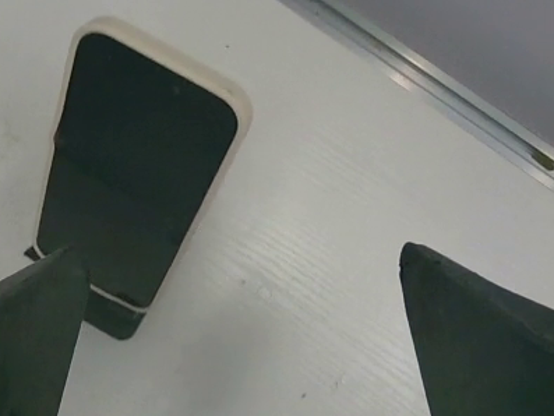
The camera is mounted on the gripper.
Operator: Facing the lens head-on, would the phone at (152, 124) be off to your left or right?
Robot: right
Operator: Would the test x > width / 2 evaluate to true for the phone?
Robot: no
